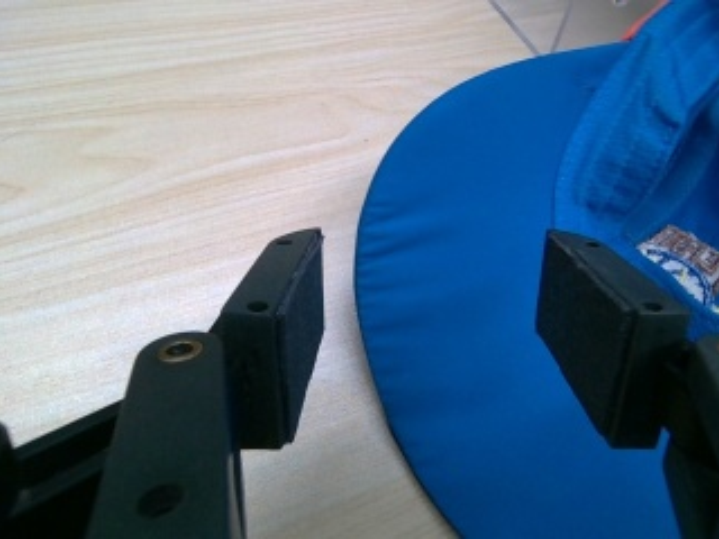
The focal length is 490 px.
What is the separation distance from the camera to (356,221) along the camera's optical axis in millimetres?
172

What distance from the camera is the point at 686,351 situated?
68mm

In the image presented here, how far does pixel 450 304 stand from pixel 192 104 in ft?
0.45

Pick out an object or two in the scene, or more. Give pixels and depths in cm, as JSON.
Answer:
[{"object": "blue brim", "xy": [454, 337], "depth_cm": 12.9}]

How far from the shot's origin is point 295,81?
21.2cm

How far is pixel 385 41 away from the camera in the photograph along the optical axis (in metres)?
0.23

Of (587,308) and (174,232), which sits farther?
(174,232)

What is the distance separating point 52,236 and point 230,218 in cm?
5.5

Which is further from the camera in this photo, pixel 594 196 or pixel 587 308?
pixel 594 196

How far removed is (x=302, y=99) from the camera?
0.20 m

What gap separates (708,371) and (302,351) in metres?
0.06

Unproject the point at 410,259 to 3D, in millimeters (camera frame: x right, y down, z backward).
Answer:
(14, -3, -134)

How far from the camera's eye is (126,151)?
186 millimetres

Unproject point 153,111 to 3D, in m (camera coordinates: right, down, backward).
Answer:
(-0.080, -0.062, -0.198)

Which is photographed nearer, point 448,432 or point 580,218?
point 448,432

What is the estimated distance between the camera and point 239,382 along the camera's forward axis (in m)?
0.08

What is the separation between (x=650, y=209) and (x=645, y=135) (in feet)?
0.08

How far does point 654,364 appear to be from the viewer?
0.228ft
